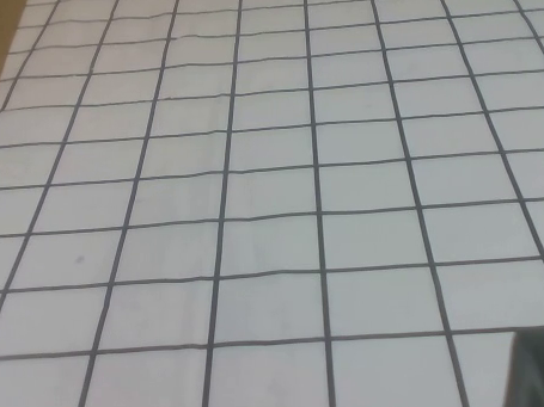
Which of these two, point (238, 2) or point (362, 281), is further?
point (238, 2)

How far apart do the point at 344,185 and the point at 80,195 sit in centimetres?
13.9

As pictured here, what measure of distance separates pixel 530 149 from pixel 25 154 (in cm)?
27.7

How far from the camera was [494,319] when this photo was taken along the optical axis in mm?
291

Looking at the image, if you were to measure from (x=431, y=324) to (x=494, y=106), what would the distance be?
0.555 feet

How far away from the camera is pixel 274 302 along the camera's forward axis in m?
0.309

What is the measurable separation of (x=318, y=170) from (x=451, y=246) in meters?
0.087

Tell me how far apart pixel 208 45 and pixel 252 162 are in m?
0.144

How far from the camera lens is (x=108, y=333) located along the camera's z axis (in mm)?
305

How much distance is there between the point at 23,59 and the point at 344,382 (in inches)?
13.93

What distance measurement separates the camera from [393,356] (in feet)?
0.921

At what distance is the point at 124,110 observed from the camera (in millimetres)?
447

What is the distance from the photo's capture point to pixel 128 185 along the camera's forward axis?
386 mm

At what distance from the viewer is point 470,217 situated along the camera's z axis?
340mm

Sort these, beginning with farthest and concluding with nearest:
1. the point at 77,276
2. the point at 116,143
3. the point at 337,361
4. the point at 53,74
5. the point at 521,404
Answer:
the point at 53,74 > the point at 116,143 > the point at 77,276 > the point at 337,361 > the point at 521,404

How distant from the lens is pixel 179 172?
0.391 m

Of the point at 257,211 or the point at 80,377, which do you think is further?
the point at 257,211

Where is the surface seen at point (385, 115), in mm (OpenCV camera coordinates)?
(65, -50, 415)

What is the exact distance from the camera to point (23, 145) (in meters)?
0.426

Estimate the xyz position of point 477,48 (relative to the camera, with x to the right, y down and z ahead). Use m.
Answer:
(0.130, -0.098, 0.464)

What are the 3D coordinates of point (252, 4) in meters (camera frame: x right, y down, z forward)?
(-0.014, -0.148, 0.547)

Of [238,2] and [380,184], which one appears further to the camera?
[238,2]

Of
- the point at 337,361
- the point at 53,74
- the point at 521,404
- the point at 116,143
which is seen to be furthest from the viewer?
the point at 53,74
